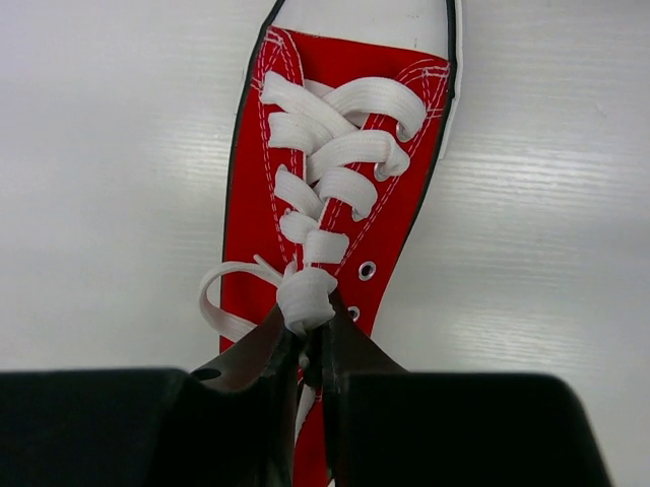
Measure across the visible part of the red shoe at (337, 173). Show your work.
Real span ≈ 7.2 cm
Endpoints: (232, 151), (425, 192)
Apparent span = √((425 − 232)² + (192 − 151)²) = 197 px
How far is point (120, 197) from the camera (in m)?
0.23
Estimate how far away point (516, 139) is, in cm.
19.6
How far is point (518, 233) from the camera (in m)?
0.20
